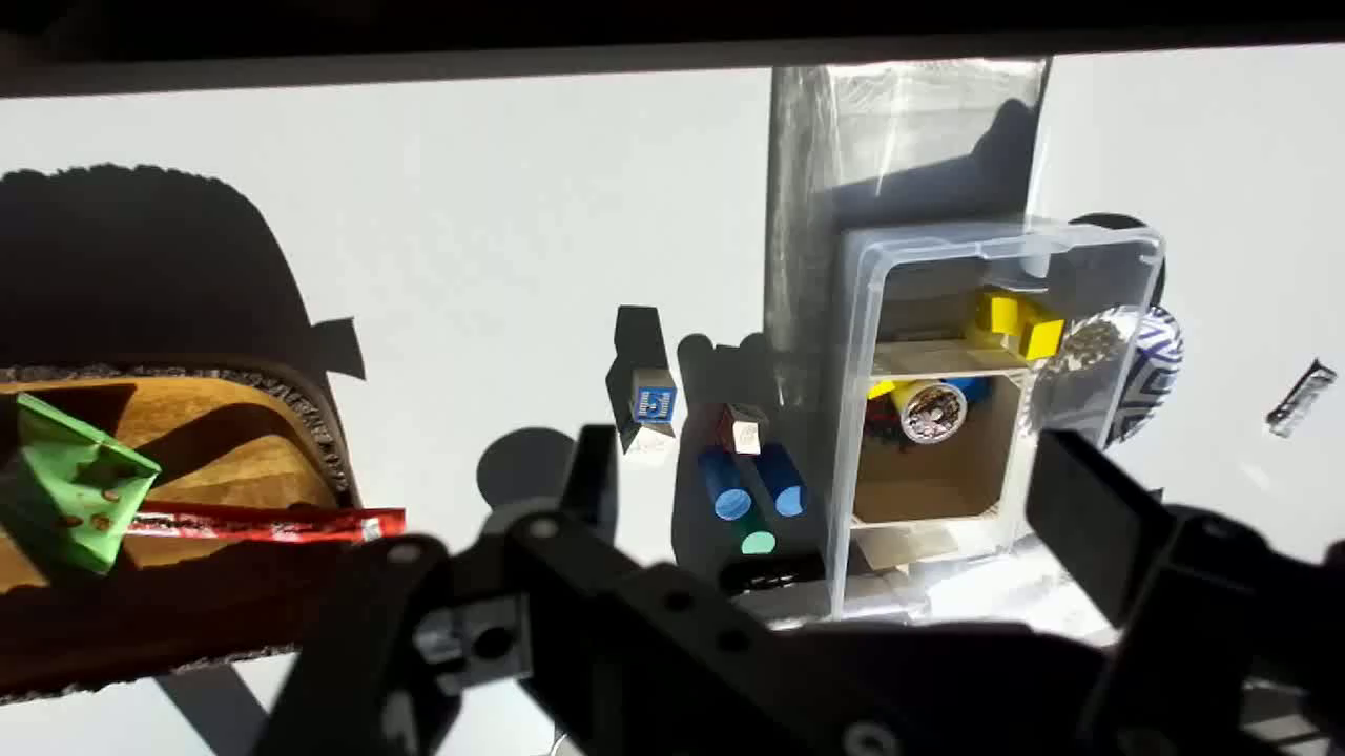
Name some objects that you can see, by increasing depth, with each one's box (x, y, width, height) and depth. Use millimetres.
1. green snack packet: [0, 394, 161, 180], 494 mm
2. red stick wrapper: [126, 501, 279, 42], 521 mm
3. wooden tray: [0, 377, 345, 320], 578 mm
4. yellow block: [1017, 307, 47, 54], 589 mm
5. blue cylinder: [698, 445, 54, 76], 592 mm
6. clear plastic bin: [826, 219, 337, 397], 596 mm
7. yellow block: [977, 292, 46, 42], 602 mm
8. green cylinder: [729, 503, 46, 52], 615 mm
9. blue cylinder: [753, 443, 52, 75], 616 mm
10. silver candy wrapper: [1025, 307, 159, 138], 647 mm
11. patterned round plate: [1106, 307, 78, 138], 667 mm
12. silver candy wrapper: [1266, 360, 72, 78], 757 mm

